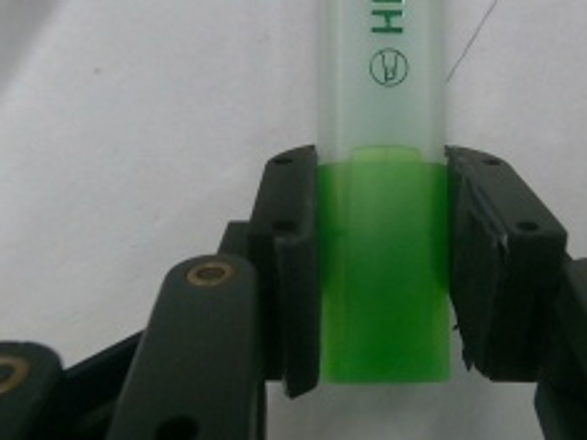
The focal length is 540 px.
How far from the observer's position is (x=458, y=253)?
0.088 metres

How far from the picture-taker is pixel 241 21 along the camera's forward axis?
4.95 inches

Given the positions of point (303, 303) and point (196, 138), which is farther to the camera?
point (196, 138)

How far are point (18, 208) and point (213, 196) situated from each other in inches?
1.69

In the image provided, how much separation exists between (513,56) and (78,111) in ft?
0.320

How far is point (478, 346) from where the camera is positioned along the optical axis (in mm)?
80

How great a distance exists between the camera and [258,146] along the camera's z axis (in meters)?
0.122

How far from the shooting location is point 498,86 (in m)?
0.118

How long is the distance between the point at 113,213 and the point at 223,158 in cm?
2.7

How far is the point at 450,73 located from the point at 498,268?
6.1 cm

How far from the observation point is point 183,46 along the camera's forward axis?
0.126 meters

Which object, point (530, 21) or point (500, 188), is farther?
point (530, 21)

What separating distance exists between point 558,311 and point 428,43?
0.050 m

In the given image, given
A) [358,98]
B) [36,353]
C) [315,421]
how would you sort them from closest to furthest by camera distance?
[36,353] → [358,98] → [315,421]

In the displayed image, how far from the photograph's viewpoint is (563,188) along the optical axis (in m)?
0.114

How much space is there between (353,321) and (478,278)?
0.021 metres

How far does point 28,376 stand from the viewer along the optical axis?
6.3 cm

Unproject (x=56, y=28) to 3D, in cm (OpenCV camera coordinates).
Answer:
(-5.3, -4.3, 13.0)

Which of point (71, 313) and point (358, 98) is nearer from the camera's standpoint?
point (358, 98)

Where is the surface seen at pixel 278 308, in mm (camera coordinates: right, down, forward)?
(-2, 13, 79)

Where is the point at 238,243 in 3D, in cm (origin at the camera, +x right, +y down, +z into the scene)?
(-0.9, 0.4, 8.9)

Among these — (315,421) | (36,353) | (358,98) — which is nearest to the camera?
(36,353)

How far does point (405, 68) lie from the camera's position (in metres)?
0.091
